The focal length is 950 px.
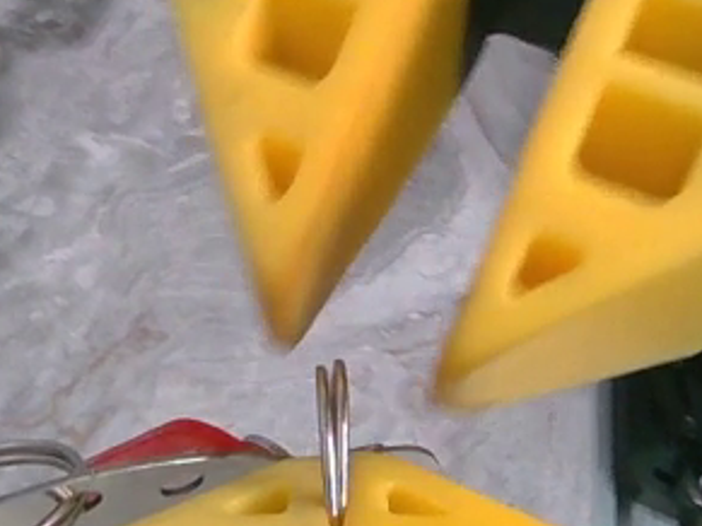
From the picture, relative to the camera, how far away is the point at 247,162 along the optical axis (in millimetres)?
94

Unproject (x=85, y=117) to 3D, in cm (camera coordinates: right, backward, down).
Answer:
(-11.9, -41.8, -6.6)

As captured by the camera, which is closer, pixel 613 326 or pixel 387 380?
pixel 613 326

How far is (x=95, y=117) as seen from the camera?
42.1 centimetres

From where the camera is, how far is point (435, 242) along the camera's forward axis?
1.506 feet

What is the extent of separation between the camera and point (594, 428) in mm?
421

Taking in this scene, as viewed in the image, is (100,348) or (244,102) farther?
(100,348)

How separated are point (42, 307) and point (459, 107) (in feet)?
0.95

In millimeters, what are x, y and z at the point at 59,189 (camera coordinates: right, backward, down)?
(-120, -385, -30)

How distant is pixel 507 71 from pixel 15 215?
1.109 feet

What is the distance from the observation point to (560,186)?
8.8 centimetres

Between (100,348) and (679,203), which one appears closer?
(679,203)

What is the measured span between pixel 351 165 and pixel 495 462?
0.999 ft

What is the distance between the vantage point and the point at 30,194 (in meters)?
0.38

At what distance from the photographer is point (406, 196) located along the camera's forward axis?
47.3 cm

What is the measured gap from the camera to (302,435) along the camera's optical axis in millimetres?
356
